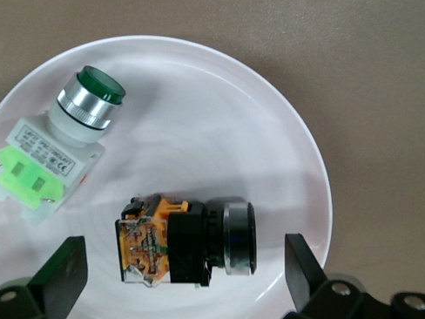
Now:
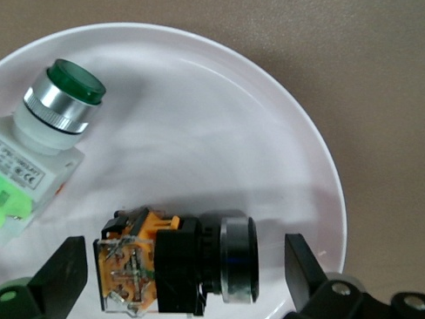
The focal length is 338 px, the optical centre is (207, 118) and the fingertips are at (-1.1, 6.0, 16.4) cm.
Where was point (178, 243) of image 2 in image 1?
[187, 223]
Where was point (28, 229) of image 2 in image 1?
[56, 213]
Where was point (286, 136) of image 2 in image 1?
[281, 133]
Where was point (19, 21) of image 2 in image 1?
[50, 32]
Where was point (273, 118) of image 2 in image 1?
[269, 117]
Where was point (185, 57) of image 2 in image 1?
[193, 64]
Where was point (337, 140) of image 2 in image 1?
[324, 136]
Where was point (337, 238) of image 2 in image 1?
[324, 222]
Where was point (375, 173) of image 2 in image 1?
[358, 165]
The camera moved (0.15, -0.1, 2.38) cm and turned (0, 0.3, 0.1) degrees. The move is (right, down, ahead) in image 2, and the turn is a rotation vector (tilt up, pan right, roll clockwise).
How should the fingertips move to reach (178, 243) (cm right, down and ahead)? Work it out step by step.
Match in image 1: (187, 223)
Lens distortion: small
With the camera's turn undone = (187, 223) rotated by (0, -0.3, -0.1) degrees = (185, 223)
Shift in y = 223 - 243 = -20 px
Pixels from centre = 223 - 118 = 105 px
Depth = (focal length * move down - pixels from centre * move ahead) / shift = (338 * (-0.1) - 105 * 2.38) / (-20) = (-33.8 - 249.9) / (-20) = -283.7 / (-20) = 14.2 cm
Right of the camera = (x - centre x) * depth / focal length = (178 - 207) * 14.2 / 338 = -1.2 cm
Down from the camera = (y - centre y) * depth / focal length = (243 - 118) * 14.2 / 338 = 5.3 cm
From the fingertips = (right, down, depth) - fingertips = (-1.2, 5.3, 14.2) - (-1.1, 6.0, 16.4) = (-0.1, -0.7, -2.2) cm
Between the fingers? yes
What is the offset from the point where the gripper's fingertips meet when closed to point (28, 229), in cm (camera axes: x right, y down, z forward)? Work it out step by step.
Match in image 1: (56, 213)
Lens distortion: small
With the camera's turn undone = (56, 213) rotated by (0, -0.3, -0.1) degrees = (54, 213)
Shift in x = 54 - 28 = 26 px
Pixels from centre = 54 - 207 = -153 px
Depth = (focal length * move right - pixels from centre * move ahead) / shift = (338 * 0.15 - (-153) * 2.38) / 26 = (50.7 - (-364.14)) / 26 = 414.84 / 26 = 16.0 cm
Right of the camera = (x - centre x) * depth / focal length = (28 - 207) * 16.0 / 338 = -8.5 cm
Down from the camera = (y - centre y) * depth / focal length = (229 - 118) * 16.0 / 338 = 5.3 cm
From the fingertips = (right, down, depth) - fingertips = (-8.5, 5.3, 16.0) - (-1.1, 6.0, 16.4) = (-7.4, -0.7, -0.4) cm
Between the fingers? no
